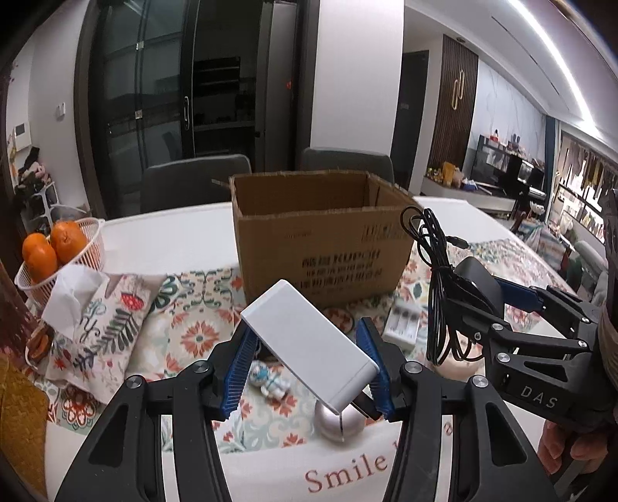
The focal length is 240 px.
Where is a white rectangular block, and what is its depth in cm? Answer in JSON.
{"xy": [309, 344], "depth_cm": 8.1}
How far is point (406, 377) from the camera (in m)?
0.069
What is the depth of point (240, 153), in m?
2.909
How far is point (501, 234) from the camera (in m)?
0.599
